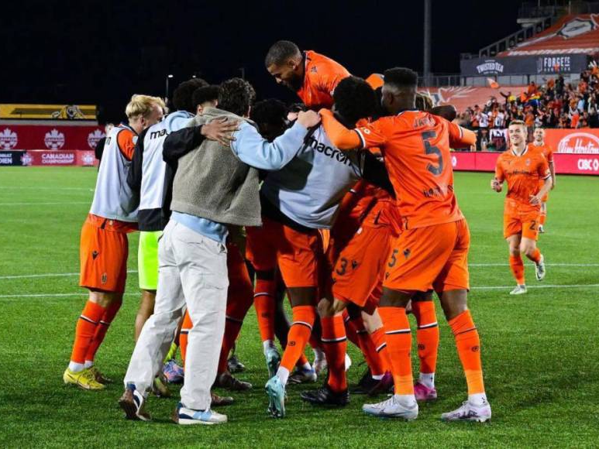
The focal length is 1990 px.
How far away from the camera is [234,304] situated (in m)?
14.5

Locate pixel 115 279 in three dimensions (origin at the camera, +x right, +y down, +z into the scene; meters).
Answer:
(-1.37, 0.41, 14.83)

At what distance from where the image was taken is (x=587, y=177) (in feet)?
239

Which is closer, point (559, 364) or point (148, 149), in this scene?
point (148, 149)

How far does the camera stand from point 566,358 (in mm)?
16520

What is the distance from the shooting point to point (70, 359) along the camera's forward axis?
15.2m

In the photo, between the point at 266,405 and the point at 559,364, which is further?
the point at 559,364

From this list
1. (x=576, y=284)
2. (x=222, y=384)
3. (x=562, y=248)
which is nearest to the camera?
(x=222, y=384)

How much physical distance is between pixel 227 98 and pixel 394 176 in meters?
1.20

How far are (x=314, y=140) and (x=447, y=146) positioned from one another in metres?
0.85

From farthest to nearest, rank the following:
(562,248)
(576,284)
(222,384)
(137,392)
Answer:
(562,248) → (576,284) → (222,384) → (137,392)

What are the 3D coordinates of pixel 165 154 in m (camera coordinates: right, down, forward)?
(-0.82, -0.43, 12.23)

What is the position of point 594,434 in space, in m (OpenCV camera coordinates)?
(1.72, 1.23, 11.63)

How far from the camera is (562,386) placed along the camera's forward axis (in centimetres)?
1442

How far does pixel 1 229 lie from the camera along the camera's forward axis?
3864cm

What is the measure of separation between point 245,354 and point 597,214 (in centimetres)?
2816

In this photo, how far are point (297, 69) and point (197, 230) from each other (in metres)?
2.37

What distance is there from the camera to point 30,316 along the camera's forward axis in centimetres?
2049

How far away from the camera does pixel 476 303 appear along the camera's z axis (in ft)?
74.3

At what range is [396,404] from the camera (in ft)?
41.0

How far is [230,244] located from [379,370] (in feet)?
4.66

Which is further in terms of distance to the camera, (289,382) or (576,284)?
(576,284)

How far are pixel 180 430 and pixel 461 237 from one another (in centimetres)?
230
